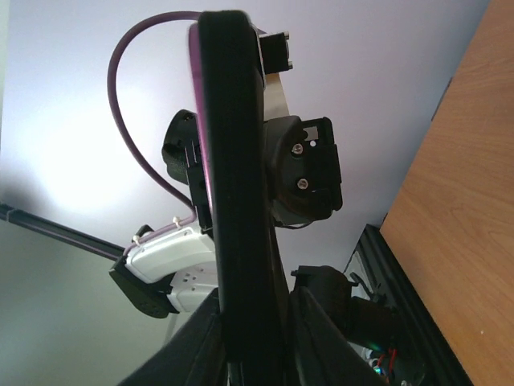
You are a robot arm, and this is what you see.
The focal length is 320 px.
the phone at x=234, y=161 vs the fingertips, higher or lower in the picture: Higher.
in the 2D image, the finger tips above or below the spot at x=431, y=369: Above.
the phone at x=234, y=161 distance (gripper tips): 0.05 meters.
